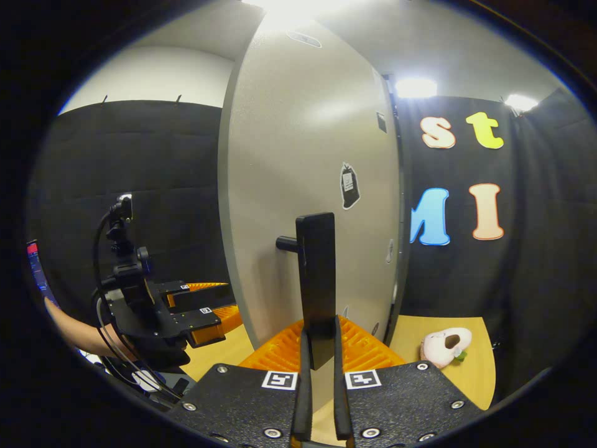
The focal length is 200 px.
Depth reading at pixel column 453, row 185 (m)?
0.748
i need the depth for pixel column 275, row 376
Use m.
0.064
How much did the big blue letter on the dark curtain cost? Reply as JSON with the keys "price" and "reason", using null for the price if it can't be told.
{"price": null, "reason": "The photo doesn't show what the letter cost."}
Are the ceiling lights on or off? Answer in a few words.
They are on
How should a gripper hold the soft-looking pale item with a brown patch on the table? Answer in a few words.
Gently, with a light squeeze
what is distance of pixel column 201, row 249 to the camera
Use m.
1.165
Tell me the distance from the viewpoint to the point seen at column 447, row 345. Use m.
0.361
